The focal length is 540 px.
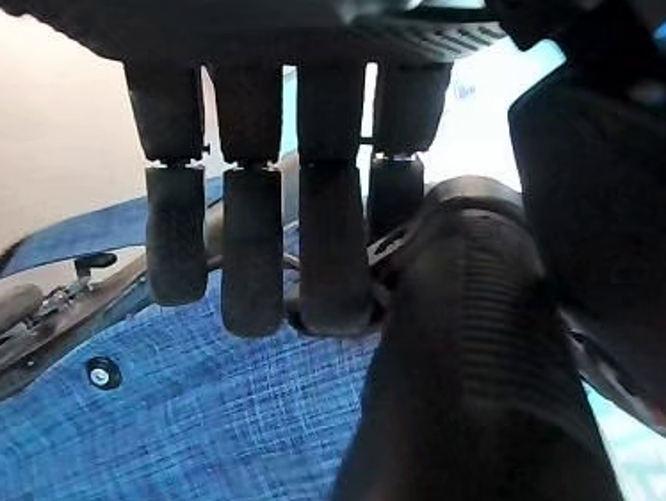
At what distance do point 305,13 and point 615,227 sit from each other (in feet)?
0.143

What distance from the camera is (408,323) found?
6.8 centimetres

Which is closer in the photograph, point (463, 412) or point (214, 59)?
point (463, 412)

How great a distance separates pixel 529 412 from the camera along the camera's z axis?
0.055 meters

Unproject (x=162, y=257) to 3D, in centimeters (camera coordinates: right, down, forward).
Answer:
(-4.0, 0.2, 12.5)

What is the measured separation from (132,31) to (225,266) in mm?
68

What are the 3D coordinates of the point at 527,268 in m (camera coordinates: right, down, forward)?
(0.026, 0.002, 0.074)

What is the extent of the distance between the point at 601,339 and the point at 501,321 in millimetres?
19

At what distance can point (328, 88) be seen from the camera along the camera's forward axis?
11.7 cm

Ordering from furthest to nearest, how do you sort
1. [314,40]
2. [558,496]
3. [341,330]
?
[341,330] > [314,40] > [558,496]

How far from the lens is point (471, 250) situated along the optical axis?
0.076 meters

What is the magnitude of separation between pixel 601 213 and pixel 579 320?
0.017 metres

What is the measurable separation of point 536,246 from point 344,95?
6.0cm

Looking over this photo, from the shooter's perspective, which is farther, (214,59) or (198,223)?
(198,223)

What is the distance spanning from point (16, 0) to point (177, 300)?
0.254 feet

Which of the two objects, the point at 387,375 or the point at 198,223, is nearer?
the point at 387,375

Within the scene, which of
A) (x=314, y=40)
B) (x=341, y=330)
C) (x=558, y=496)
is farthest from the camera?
(x=341, y=330)

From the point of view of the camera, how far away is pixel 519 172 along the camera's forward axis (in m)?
0.072

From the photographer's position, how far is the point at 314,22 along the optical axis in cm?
6.6

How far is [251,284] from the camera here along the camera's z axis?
0.126 meters

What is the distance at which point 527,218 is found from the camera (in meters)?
0.076

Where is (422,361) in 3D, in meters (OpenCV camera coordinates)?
(0.010, 0.012, 0.061)

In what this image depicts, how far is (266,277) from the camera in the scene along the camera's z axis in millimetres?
126
